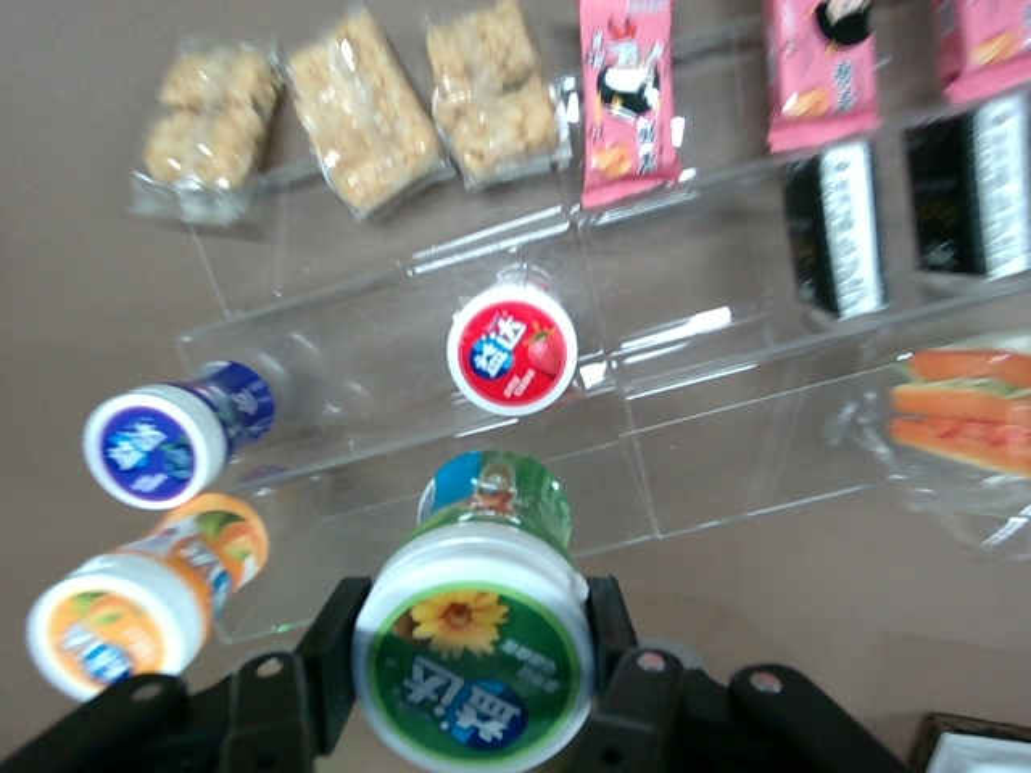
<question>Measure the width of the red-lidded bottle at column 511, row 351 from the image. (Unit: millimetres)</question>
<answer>approx. 54 millimetres</answer>
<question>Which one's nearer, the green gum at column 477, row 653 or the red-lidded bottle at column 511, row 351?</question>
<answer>the green gum</answer>
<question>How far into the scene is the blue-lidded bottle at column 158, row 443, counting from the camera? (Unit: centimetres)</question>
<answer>approx. 27.2 centimetres</answer>
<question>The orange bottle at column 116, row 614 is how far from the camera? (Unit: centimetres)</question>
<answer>approx. 22.0 centimetres</answer>
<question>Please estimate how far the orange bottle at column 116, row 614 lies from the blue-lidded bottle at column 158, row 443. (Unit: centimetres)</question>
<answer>approx. 7.8 centimetres</answer>
